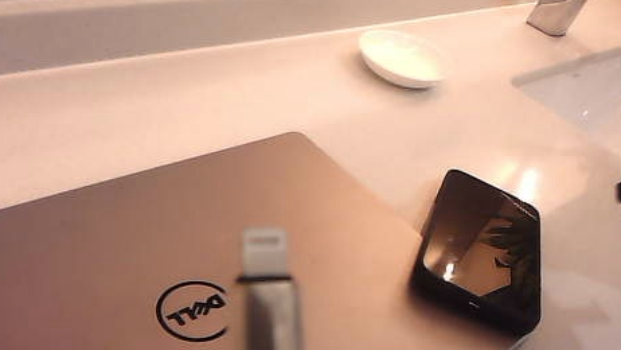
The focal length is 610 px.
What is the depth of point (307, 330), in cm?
32.4
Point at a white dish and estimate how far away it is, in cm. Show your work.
Pixel: (399, 57)
Endpoints: (358, 47), (444, 72)
Span in pixels = √((444 − 358)² + (72 − 47)²) = 90 px
Real span ≈ 9.5 cm
Distance from the camera = focal length × real span ÷ span in pixels = 610 × 9.5 ÷ 90 = 64.4 cm
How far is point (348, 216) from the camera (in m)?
0.406
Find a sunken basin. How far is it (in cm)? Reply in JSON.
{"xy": [605, 88], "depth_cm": 76.4}
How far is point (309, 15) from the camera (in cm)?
64.0
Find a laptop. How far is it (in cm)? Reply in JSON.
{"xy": [102, 292], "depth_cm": 31.0}
